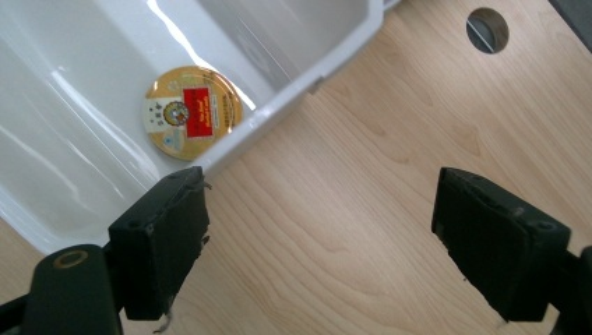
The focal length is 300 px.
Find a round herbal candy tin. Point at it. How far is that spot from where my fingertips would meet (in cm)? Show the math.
Where the fingertips would meet: at (319, 184), depth ≈ 11.2 cm
Round herbal candy tin: at (191, 113), depth ≈ 21.9 cm
Forward = object depth - fingertip depth = 21.9 - 11.2 = 10.7 cm
Right of the fingertips ≈ -8.3 cm
Down from the fingertips ≈ -4.5 cm
Straight-line distance = √(forward² + right² + down²) = √(10.7² + (-8.3)² + (-4.5)²) = 14.3 cm
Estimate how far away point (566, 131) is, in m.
0.312
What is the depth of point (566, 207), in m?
0.303
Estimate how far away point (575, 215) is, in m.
0.304
